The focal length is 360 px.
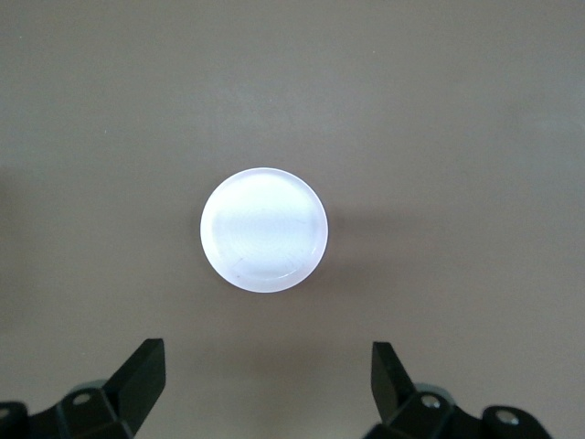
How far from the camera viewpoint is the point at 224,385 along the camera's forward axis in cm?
56.8

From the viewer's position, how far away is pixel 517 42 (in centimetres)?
49.9

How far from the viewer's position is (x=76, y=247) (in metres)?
0.529

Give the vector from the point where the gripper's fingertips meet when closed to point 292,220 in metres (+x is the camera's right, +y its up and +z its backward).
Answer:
(0.008, 0.060, -0.359)

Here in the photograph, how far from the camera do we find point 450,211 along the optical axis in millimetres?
534

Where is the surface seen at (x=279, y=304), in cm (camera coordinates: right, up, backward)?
(-2.4, -12.9, -55.0)

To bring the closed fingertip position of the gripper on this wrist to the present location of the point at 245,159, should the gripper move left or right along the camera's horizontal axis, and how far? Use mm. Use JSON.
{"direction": "left", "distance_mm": 61}

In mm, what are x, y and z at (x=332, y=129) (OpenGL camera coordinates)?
(54, 132, -511)

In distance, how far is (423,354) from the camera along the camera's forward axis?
1.861 feet

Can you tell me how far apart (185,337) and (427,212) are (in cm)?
42.2

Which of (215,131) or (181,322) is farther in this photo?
(181,322)

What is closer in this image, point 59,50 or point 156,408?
point 59,50

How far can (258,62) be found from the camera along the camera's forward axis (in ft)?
1.624

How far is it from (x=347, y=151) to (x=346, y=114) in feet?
0.170

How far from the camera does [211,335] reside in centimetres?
55.5

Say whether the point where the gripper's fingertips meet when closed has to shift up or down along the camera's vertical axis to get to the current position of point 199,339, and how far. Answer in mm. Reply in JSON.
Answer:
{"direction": "down", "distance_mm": 128}

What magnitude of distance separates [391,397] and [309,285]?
0.429 metres

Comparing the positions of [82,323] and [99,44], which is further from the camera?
[82,323]

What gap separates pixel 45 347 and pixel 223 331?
0.927 feet

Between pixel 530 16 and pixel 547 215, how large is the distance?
288 millimetres

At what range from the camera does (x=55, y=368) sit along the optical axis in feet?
1.829

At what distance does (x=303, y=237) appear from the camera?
52.6cm

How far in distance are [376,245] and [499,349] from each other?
10.68 inches

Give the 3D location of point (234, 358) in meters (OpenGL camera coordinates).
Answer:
(-0.096, -0.218, -0.562)

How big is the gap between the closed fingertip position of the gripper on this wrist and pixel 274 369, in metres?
0.440
